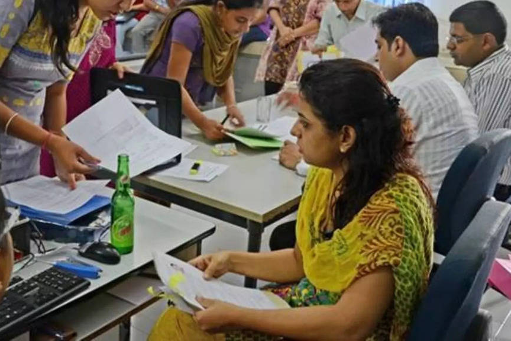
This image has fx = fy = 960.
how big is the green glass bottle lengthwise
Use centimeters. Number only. 25
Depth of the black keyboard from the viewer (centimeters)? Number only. 209
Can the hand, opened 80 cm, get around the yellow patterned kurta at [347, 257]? Yes.
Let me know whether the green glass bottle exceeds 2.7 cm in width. Yes.
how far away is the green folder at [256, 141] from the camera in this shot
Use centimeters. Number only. 335
